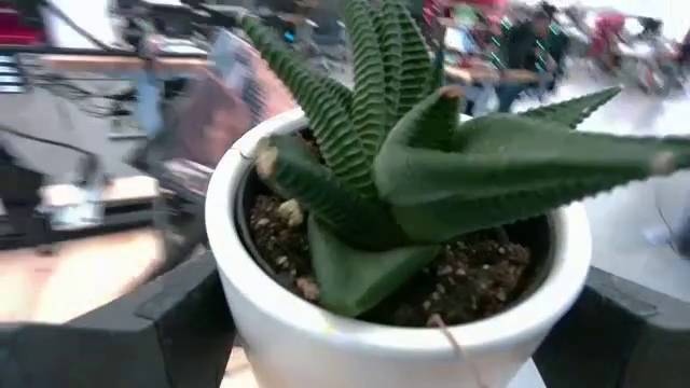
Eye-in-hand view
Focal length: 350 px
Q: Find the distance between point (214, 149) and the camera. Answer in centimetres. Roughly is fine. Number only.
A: 48
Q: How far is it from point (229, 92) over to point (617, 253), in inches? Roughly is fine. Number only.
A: 98
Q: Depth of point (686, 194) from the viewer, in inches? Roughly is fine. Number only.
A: 114
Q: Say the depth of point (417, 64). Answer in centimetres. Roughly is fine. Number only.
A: 8
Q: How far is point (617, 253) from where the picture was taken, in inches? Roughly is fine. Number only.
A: 83
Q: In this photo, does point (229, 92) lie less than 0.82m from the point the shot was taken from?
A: Yes.
